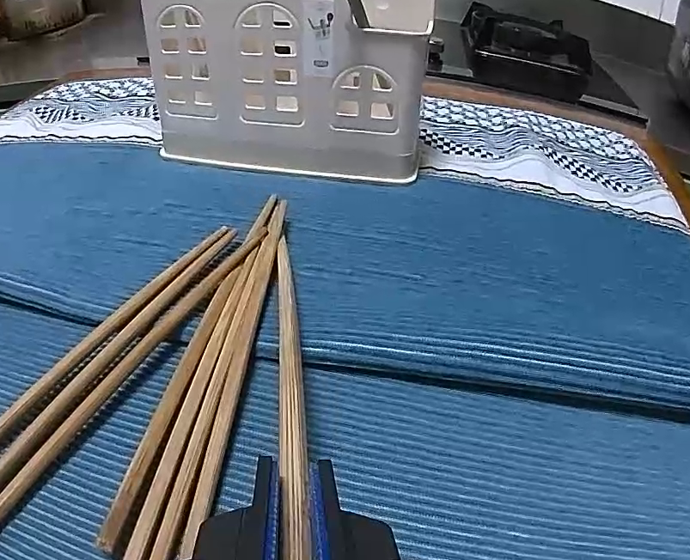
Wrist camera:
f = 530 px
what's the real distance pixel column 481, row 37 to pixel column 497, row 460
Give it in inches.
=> 30.1
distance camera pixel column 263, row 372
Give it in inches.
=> 9.1
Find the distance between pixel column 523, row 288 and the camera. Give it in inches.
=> 10.9
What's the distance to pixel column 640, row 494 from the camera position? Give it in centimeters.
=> 18.8
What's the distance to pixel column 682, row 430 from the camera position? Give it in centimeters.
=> 21.4
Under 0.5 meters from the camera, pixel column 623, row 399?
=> yes
